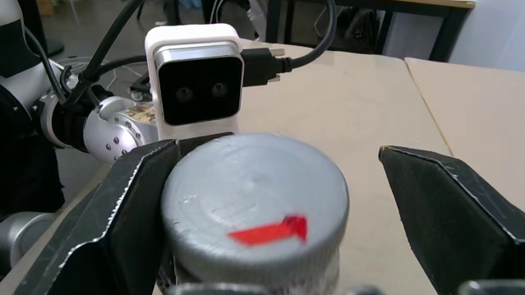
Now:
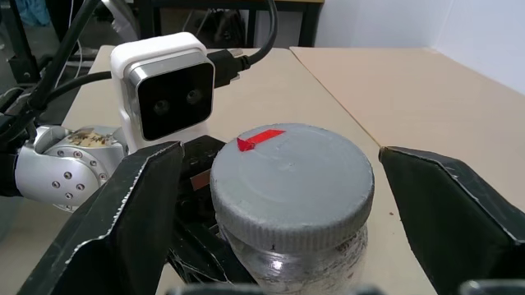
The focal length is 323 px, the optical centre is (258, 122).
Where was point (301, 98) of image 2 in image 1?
[396, 116]
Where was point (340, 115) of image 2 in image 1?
[436, 145]
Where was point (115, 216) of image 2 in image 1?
on the gripper
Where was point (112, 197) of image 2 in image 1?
on the gripper
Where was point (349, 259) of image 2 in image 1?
moved
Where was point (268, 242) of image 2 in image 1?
moved
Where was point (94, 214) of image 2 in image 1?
on the gripper
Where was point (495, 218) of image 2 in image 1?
on the gripper
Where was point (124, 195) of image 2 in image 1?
on the gripper
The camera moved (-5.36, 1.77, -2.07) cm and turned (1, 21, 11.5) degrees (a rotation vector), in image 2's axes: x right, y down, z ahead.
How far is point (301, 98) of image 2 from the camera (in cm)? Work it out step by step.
Same point in image 1: (396, 116)
Lens distortion: small
Without the rotation = (396, 116) rotated by (-1, -21, -11.5) degrees = (268, 108)
Shift in x = 268 - 301 = -33 px
Pixels from centre = 268 - 258 = 10 px
Depth = (focal length · move right - pixels from centre · move ahead) / shift = (323 · (-5.36) - 10 · (-2.07)) / (-33) = (-1731.28 - (-20.7)) / (-33) = -1710.58 / (-33) = 51.8 cm
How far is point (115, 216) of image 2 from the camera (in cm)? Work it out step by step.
Same point in image 1: it moves with the camera, so can't triangulate
Depth by eye ≈ 6.0 cm
